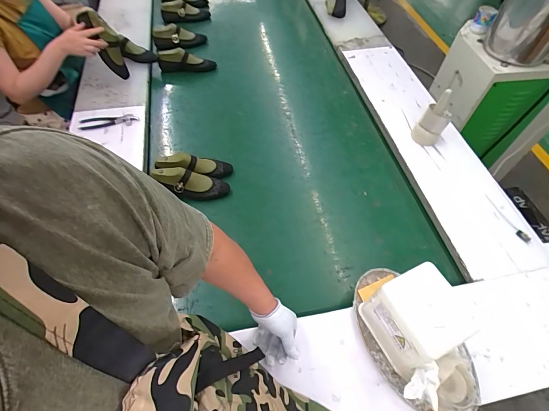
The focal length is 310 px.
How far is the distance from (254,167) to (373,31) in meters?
1.122

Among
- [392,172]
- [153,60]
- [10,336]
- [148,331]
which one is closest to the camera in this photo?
[10,336]

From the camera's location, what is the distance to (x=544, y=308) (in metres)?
0.761

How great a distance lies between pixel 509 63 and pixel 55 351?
5.227 ft

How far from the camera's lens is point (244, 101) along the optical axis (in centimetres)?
124.6

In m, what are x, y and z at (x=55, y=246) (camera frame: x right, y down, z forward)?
(-0.143, 0.027, 0.204)

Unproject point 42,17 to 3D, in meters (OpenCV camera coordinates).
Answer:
(-0.896, -0.726, 1.205)

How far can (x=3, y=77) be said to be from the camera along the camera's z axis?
3.576 ft

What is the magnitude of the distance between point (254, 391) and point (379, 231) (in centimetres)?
57.8

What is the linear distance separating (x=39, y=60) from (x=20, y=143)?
1.233 meters

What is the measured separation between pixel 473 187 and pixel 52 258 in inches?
43.36

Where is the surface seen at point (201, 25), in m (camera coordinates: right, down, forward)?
(-0.386, -0.956, 1.656)

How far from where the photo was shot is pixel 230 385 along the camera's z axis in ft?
1.724

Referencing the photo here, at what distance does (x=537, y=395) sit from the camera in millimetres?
1267

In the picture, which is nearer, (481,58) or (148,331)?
(148,331)

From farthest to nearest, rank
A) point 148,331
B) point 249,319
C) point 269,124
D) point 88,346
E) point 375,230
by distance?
point 269,124, point 375,230, point 249,319, point 148,331, point 88,346

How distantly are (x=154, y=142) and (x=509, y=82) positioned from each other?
1.361 meters

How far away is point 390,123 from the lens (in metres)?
1.149

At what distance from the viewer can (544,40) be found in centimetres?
112.5

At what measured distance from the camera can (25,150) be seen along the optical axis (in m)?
0.201

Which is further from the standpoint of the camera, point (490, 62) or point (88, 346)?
point (490, 62)

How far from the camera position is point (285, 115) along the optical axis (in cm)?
122.6
